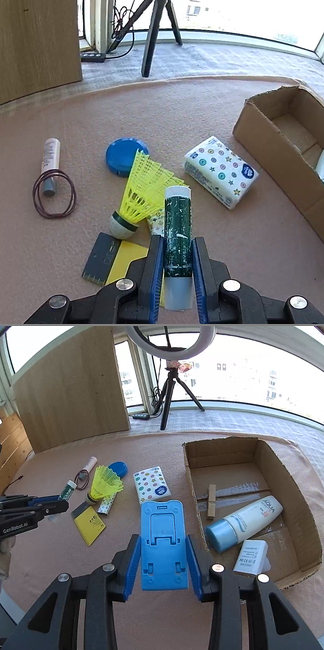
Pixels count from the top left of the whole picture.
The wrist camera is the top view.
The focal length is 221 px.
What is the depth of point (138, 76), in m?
0.361
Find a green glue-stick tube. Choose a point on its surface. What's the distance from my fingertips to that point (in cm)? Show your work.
Where the fingertips would meet: at (177, 241), depth ≈ 13.1 cm
Green glue-stick tube: at (177, 238), depth ≈ 11.6 cm
Ahead = object depth - fingertip depth = 11.6 - 13.1 = -1.5 cm
Right of the fingertips ≈ 0.0 cm
Down from the fingertips ≈ -0.6 cm
Distance = √(ahead² + right² + down²) = √((-1.5)² + 0.0² + (-0.6)²) = 1.6 cm
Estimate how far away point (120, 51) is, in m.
0.409
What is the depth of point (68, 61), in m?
0.295
